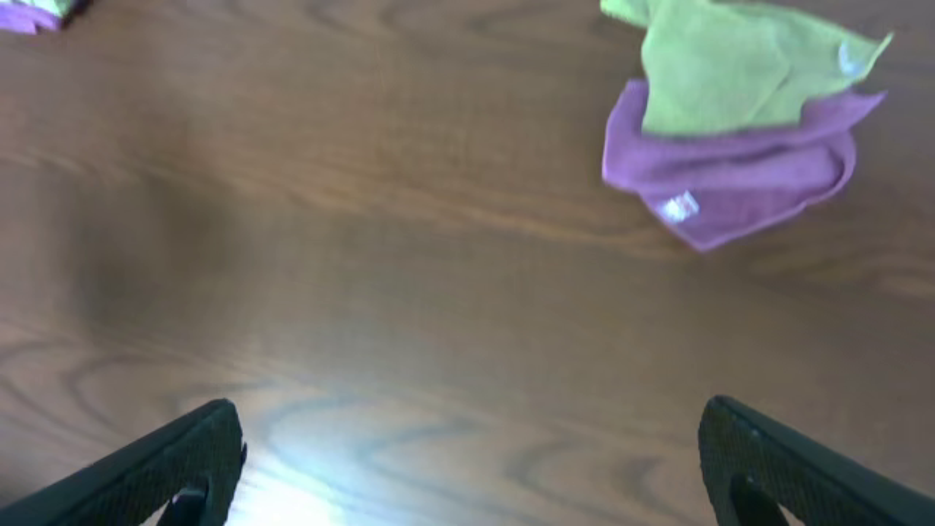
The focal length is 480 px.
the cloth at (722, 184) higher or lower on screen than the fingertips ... higher
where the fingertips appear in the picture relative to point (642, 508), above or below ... above
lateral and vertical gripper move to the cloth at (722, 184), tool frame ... 0.23 metres right / 0.04 metres down
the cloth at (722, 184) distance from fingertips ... 0.43 metres
